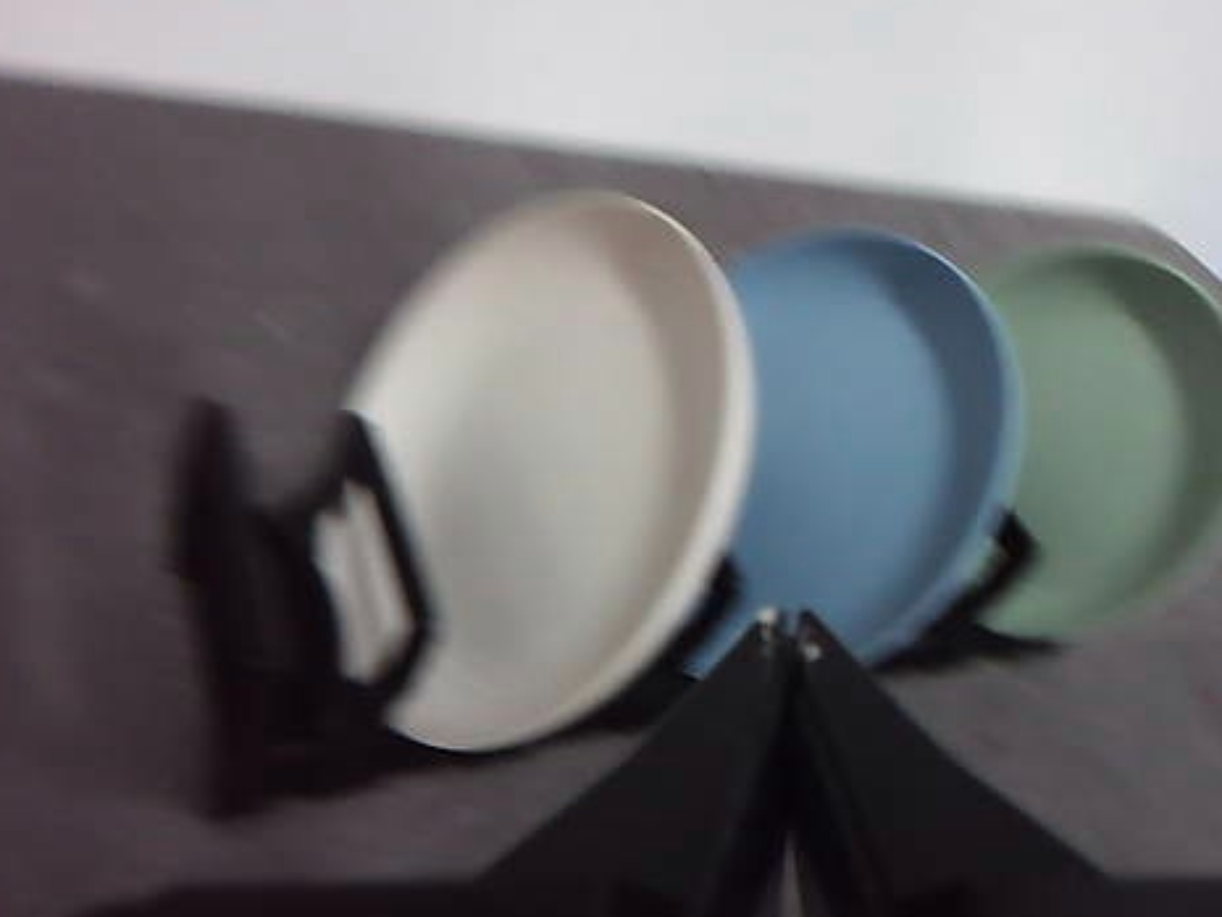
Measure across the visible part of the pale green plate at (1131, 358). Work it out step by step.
Real size ≈ 18.5 cm
Edge pixels: (1118, 248), (1121, 616)
Size in pixels = sqrt((1121 - 1118)^2 + (616 - 248)^2) = 368 px
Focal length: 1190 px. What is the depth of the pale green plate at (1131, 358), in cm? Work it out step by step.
Distance = focal length * real size / size in pixels = 1190 * 18.5 / 368 = 59.8 cm
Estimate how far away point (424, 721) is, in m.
0.415
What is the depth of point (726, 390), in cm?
38.3
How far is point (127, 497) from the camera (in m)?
0.472
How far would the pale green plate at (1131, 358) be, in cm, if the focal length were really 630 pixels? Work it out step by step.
Distance = focal length * real size / size in pixels = 630 * 18.5 / 368 = 31.7 cm
